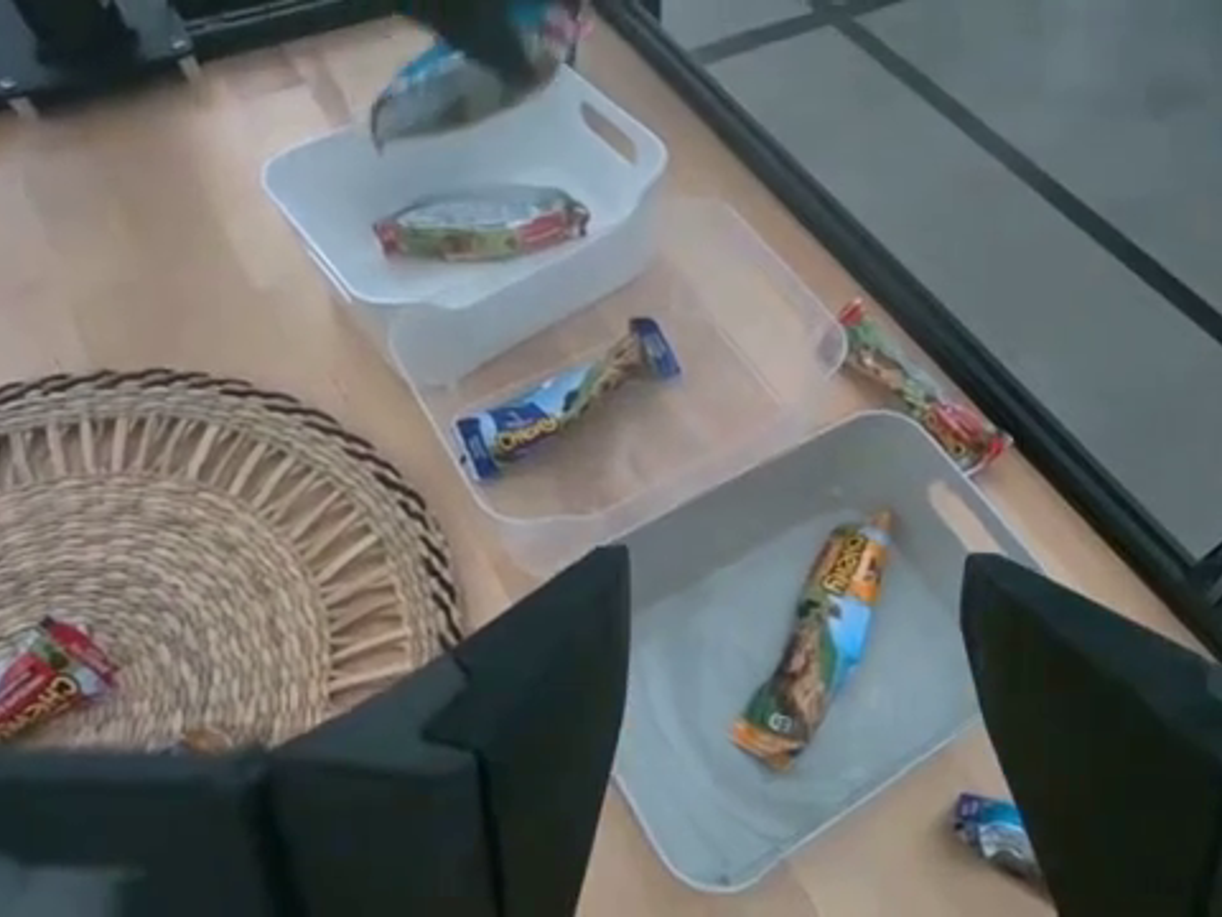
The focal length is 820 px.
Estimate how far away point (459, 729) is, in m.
0.061
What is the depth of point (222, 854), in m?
0.035
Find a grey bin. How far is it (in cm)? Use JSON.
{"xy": [726, 813], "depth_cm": 35.7}
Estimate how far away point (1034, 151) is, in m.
1.970
